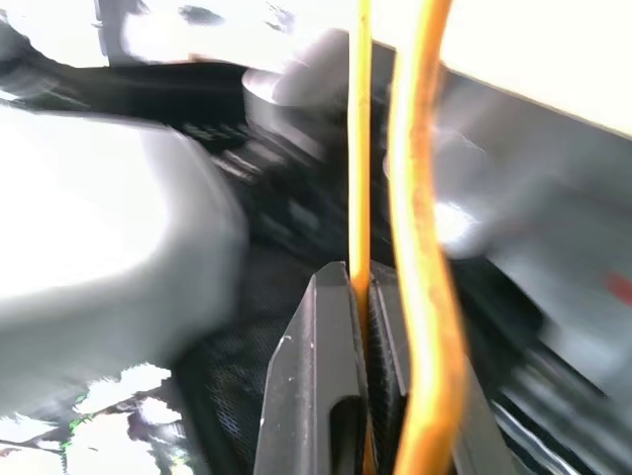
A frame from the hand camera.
The estimated depth of the spot at pixel (303,312) from the camera is 75 millimeters.
From the viewpoint of this photo, the spot at pixel (277,376) is 66 millimeters away.
The spot at pixel (371,465) appears at a camera distance of 66 millimeters.
The distance separating the spot at pixel (277,376) and the spot at pixel (303,312) is roughly 13 millimeters.
The depth of the spot at pixel (258,463) is 57 millimeters.
Taking depth into account, the spot at pixel (371,465) and the spot at pixel (372,344) are 20 millimeters apart.
Along the camera's viewing axis, the spot at pixel (402,378) is 61 millimeters out.
